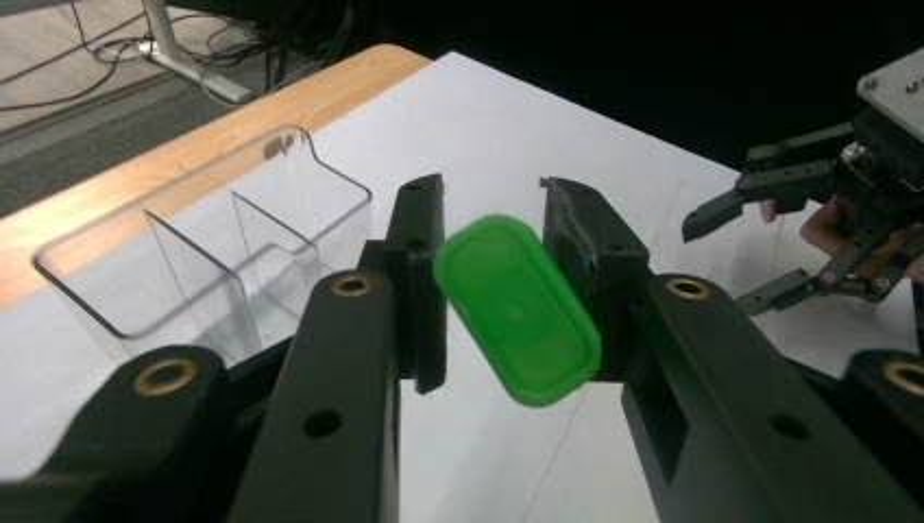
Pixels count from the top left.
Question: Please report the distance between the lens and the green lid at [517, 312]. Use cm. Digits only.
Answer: 8.0

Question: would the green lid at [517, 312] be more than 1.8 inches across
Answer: no

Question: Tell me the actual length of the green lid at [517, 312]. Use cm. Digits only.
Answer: 3.3

